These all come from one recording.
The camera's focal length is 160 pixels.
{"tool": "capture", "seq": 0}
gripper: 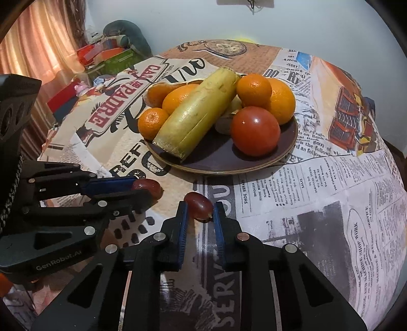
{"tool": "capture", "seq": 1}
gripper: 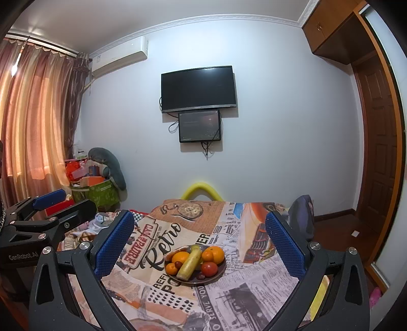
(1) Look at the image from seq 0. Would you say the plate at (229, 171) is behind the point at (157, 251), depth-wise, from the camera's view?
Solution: Yes.
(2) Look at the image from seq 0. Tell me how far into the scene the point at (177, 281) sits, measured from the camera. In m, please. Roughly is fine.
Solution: Around 0.09 m.
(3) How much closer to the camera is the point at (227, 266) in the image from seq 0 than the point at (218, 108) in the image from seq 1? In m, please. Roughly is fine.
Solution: 1.33 m.
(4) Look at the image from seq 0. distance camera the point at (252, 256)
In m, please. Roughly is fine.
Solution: Around 0.06 m.
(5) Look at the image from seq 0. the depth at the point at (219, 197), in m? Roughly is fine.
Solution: Around 0.14 m.
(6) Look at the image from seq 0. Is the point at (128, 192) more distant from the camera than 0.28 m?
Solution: No.
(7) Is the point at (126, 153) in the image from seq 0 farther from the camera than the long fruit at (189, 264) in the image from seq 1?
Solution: No.
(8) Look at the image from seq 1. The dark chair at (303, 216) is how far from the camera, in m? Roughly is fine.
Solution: Around 1.20 m.
